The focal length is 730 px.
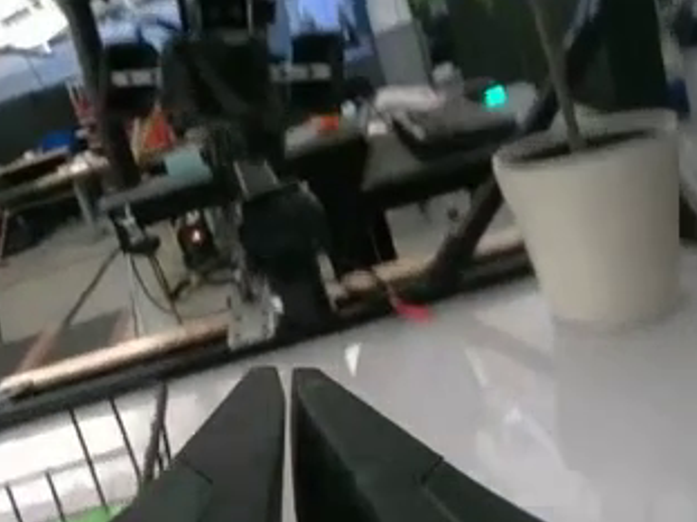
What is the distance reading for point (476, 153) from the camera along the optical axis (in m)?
1.110

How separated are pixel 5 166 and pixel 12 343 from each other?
156.8cm

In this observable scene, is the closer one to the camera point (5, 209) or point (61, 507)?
point (61, 507)

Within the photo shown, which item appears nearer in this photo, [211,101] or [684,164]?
[211,101]

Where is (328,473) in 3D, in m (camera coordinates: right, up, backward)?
(-0.002, -0.023, -0.080)

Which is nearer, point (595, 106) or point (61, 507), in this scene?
point (61, 507)

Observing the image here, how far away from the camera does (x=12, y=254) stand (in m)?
5.069

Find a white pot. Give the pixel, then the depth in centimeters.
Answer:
(595, 207), 56.1 centimeters

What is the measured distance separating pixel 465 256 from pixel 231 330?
0.246 metres

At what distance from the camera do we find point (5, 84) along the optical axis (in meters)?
4.794

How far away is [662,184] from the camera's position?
56.9 centimetres

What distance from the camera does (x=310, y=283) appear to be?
2.423ft

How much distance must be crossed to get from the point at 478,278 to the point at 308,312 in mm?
168

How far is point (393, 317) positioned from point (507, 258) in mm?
130

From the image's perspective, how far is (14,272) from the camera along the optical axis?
16.792 feet

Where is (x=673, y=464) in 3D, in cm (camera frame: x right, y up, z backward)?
(17.0, -10.9, -41.9)

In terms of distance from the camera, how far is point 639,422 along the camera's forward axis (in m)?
0.465

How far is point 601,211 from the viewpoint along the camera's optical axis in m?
0.561
